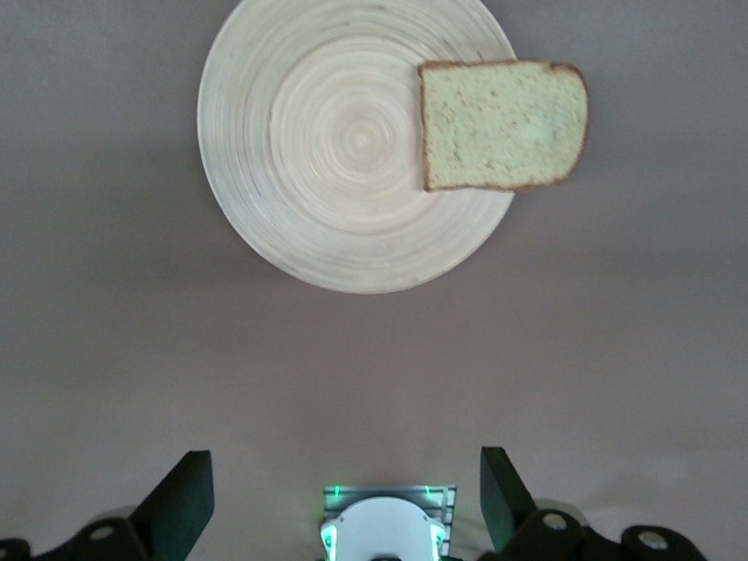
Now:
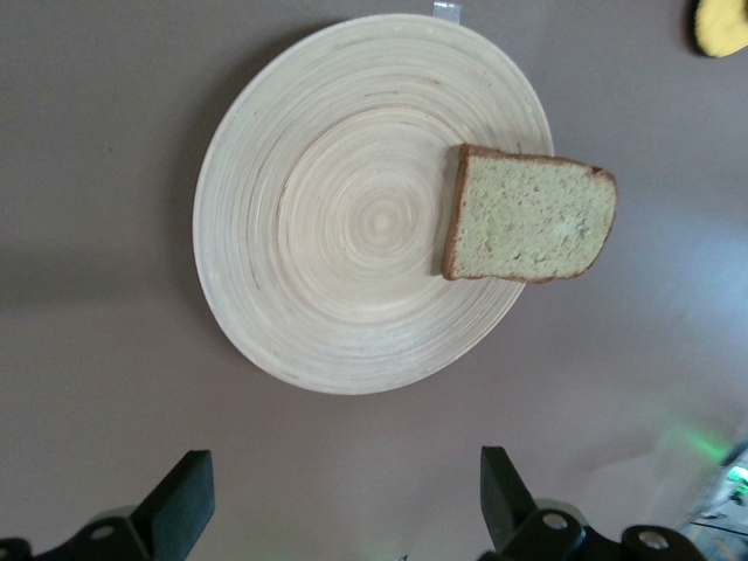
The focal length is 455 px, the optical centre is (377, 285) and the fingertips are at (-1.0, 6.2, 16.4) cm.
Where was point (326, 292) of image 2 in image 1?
[321, 203]
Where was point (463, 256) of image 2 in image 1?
[436, 167]
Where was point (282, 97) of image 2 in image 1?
[250, 39]
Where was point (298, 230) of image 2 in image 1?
[289, 150]
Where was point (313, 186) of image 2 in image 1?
[295, 112]
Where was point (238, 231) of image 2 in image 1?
[237, 148]
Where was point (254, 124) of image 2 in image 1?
[232, 63]
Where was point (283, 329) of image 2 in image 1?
[284, 230]
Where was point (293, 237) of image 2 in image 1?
[286, 155]
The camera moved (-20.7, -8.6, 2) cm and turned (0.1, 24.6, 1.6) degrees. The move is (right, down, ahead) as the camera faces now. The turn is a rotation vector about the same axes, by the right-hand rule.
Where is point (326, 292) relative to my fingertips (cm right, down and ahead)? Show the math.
In image 1: (321, 203)
Lens distortion: small
Without the rotation = (321, 203) rotated by (-0.1, -24.6, -1.6) degrees = (94, 195)
Disparity in x = 94 - 326 = -232 px
Pixels from centre = 94 - 377 = -283 px
Depth = (focal length * move right - pixels from centre * move ahead) / disparity = (455 * (-20.7) - (-283) * 2) / (-232) = (-9418.5 - (-566)) / (-232) = -8852.5 / (-232) = 38.2 cm
Right of the camera = (x - centre x) * depth / focal length = (326 - 377) * 38.2 / 455 = -4.3 cm
Down from the camera = (y - centre y) * depth / focal length = (292 - 285) * 38.2 / 455 = 0.6 cm
Offset = (right, down, depth) - fingertips = (-4.3, 0.6, 38.2) - (-1.0, 6.2, 16.4) = (-3.3, -5.6, 21.8) cm
Between the fingers? no
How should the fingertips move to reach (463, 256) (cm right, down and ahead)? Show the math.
In image 1: (436, 167)
Lens distortion: small
Without the rotation = (436, 167) rotated by (-0.1, -24.6, -1.6) degrees = (233, 164)
Disparity in x = 233 - 463 = -230 px
Pixels from centre = 233 - 377 = -144 px
Depth = (focal length * move right - pixels from centre * move ahead) / disparity = (455 * (-20.7) - (-144) * 2) / (-230) = (-9418.5 - (-288)) / (-230) = -9130.5 / (-230) = 39.7 cm
Right of the camera = (x - centre x) * depth / focal length = (463 - 377) * 39.7 / 455 = 7.5 cm
Down from the camera = (y - centre y) * depth / focal length = (256 - 285) * 39.7 / 455 = -2.5 cm
Offset = (right, down, depth) - fingertips = (7.5, -2.5, 39.7) - (-1.0, 6.2, 16.4) = (8.5, -8.7, 23.3) cm
Between the fingers? no
